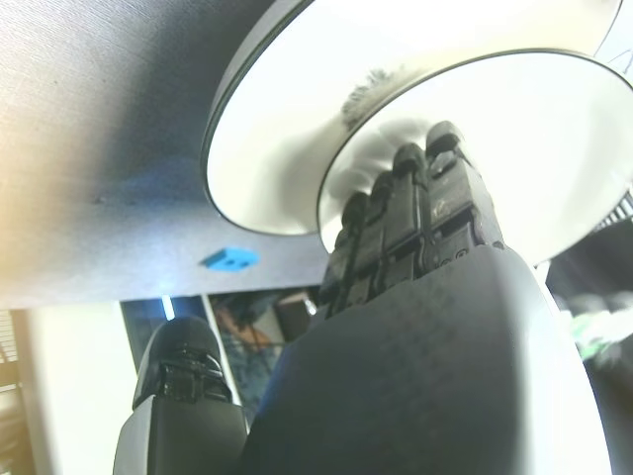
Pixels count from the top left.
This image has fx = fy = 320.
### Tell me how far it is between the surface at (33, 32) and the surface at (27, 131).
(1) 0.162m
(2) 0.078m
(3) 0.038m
3

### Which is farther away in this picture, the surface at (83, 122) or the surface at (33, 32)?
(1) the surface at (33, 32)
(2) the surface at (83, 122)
2

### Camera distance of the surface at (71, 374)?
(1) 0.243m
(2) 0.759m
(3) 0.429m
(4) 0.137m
3

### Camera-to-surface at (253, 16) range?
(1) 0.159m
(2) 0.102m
2

